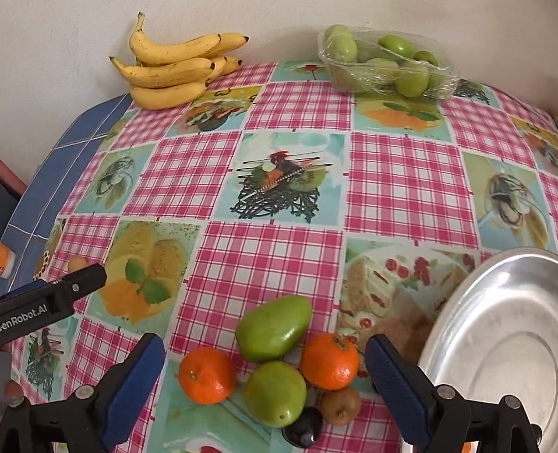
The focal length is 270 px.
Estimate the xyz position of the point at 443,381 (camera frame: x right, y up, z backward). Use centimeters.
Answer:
(12.0, -10.4, -14.1)

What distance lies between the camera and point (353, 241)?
0.212 meters

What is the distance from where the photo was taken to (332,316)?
0.185 m

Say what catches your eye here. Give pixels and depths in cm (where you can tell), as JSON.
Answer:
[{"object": "green mango", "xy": [273, 327], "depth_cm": 15.7}, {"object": "dark plum", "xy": [303, 432], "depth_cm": 12.6}, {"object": "green pear", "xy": [275, 393], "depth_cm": 12.3}, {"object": "empty steel bowl", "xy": [517, 356]}, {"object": "kiwi", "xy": [338, 406], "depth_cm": 13.2}]

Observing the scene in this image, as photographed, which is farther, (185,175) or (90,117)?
(90,117)

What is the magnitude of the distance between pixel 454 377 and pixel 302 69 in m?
0.437

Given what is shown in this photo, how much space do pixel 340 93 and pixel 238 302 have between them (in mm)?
296

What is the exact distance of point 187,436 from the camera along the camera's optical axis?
15.0 cm

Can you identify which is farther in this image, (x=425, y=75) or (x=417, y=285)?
(x=425, y=75)

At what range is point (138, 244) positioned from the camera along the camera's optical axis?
0.255m

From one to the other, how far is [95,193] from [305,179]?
299 millimetres

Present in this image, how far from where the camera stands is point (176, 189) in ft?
0.931

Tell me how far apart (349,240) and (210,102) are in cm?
30.4

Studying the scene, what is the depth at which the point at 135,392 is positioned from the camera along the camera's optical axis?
71 millimetres

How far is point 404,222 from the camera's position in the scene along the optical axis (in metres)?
0.213

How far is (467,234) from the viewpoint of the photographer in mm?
195

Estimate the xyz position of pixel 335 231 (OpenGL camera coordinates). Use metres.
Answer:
(0.047, -0.004, -0.220)

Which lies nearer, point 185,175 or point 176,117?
point 185,175
